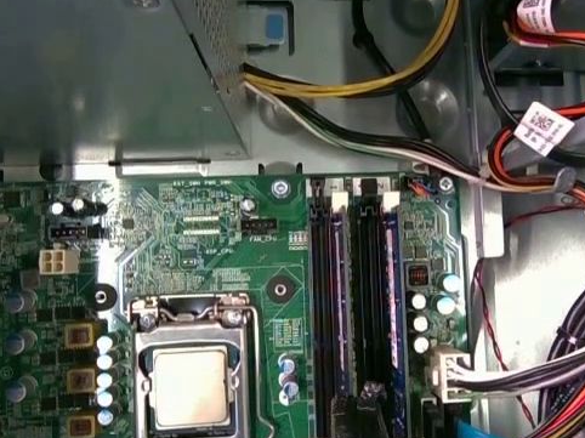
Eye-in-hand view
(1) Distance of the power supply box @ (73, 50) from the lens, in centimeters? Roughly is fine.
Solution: 10 cm
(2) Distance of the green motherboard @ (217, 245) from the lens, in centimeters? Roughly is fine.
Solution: 21 cm
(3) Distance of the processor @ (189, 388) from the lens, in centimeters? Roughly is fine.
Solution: 20 cm
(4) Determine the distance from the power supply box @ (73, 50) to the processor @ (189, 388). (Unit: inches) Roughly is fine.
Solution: 6 in
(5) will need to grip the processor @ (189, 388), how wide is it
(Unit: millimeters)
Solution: 30 mm
